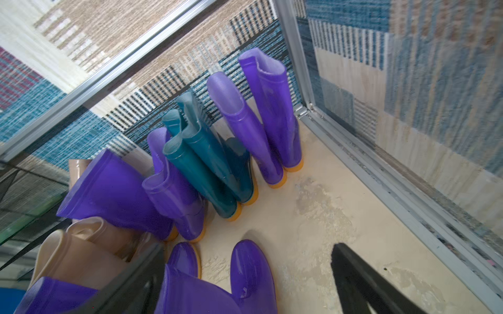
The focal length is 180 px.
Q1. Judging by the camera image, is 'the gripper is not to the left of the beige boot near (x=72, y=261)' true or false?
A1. True.

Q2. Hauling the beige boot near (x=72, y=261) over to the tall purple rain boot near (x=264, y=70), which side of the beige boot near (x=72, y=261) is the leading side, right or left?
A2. Right.

